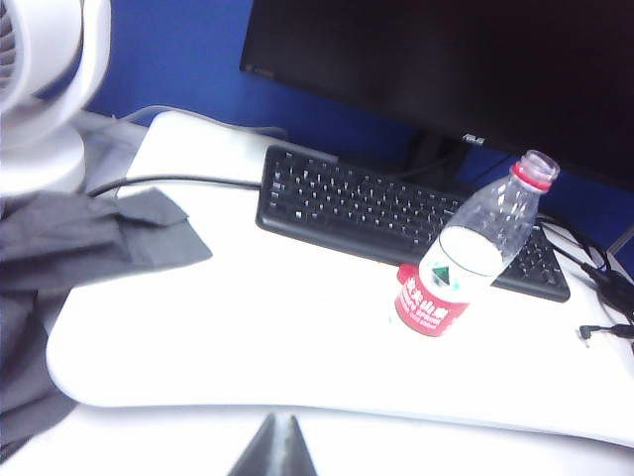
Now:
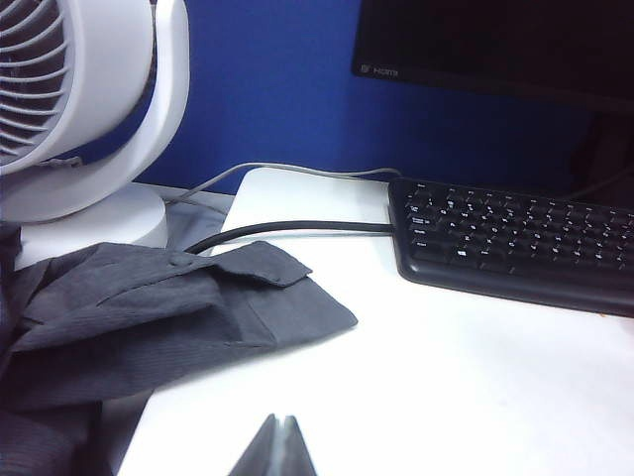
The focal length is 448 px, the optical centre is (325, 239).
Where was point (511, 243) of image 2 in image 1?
[336, 209]
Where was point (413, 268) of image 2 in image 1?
[263, 220]
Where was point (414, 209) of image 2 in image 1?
[277, 175]
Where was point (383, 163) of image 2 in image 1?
[273, 122]
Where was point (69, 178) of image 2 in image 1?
[9, 122]
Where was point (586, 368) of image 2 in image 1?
[348, 295]
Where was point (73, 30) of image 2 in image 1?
[24, 42]
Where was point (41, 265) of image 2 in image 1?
[0, 202]
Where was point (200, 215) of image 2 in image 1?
[114, 145]
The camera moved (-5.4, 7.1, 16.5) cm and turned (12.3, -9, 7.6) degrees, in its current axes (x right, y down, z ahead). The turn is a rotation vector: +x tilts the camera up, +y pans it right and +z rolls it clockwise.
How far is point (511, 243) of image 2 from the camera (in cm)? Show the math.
Match in image 1: (336, 209)
Lens distortion: small
With the camera's turn undone = (336, 209) rotated by (-12.3, 9, -7.6) degrees = (410, 300)
Parallax in x = 410 − 511 = -101 px
Pixels from centre = 410 − 325 = 85 px
Depth = (focal length × move right − pixels from centre × move ahead) ÷ parallax = (448 × (-5.4) − 85 × 16.5) ÷ (-101) = (-2419.2 − 1402.5) ÷ (-101) = -3821.7 ÷ (-101) = 37.8 cm
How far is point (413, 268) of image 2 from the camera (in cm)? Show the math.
Match in image 1: (263, 220)
Lens distortion: small
With the camera's turn undone = (263, 220) rotated by (-12.3, 9, -7.6) degrees = (338, 320)
Parallax in x = 338 − 413 = -75 px
Pixels from centre = 338 − 325 = 13 px
Depth = (focal length × move right − pixels from centre × move ahead) ÷ parallax = (448 × (-5.4) − 13 × 16.5) ÷ (-75) = (-2419.2 − 214.5) ÷ (-75) = -2633.7 ÷ (-75) = 35.1 cm
